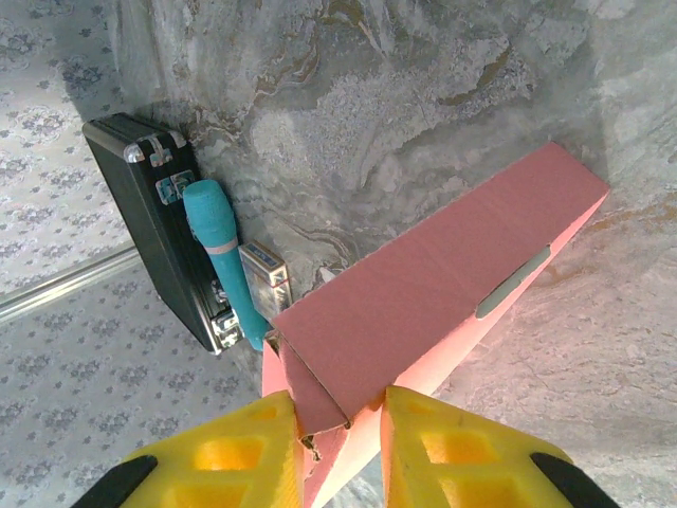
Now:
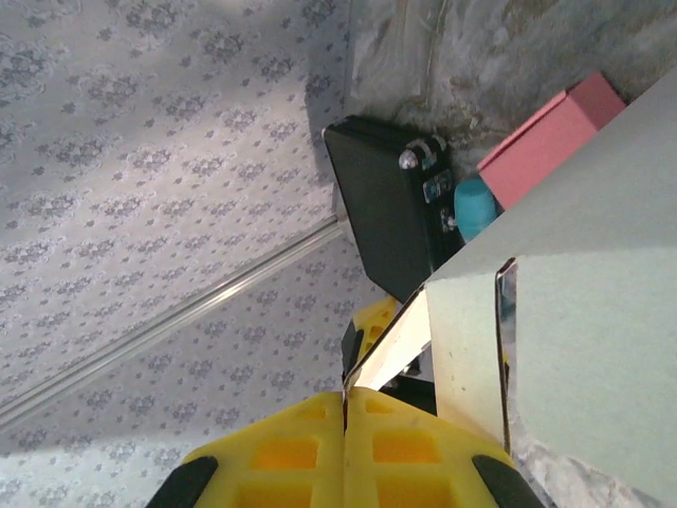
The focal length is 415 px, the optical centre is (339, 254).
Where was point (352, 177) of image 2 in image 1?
[111, 178]
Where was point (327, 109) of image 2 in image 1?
[106, 107]
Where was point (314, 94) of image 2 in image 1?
[80, 86]
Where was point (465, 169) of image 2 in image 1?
[207, 171]
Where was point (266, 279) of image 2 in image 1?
[61, 300]
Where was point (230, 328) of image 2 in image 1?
[1, 357]
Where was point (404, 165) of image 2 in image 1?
[130, 159]
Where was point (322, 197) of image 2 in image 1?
hidden
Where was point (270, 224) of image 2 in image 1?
[58, 236]
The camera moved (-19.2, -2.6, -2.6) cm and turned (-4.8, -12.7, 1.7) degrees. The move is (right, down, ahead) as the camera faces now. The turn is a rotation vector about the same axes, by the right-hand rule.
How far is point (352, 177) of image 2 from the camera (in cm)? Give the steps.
In image 1: (111, 178)
Lens distortion: small
Corrected for the turn = (111, 178) rotated by (4.8, 12.7, -1.7) degrees = (214, 155)
Shift in x = 214 - 352 = -138 px
Pixels from centre = 214 - 339 = -125 px
Depth = (focal length * move right - pixels from centre * move ahead) / shift = (415 * (-19.2) - (-125) * (-2.6)) / (-138) = (-7968 - 325) / (-138) = -8293 / (-138) = 60.1 cm
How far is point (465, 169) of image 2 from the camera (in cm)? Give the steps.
In image 1: (207, 171)
Lens distortion: small
Corrected for the turn = (207, 171) rotated by (4.8, 12.7, -1.7) degrees = (299, 141)
Shift in x = 299 - 465 = -166 px
Pixels from centre = 299 - 339 = -40 px
Depth = (focal length * move right - pixels from centre * move ahead) / shift = (415 * (-19.2) - (-40) * (-2.6)) / (-166) = (-7968 - 104) / (-166) = -8072 / (-166) = 48.6 cm
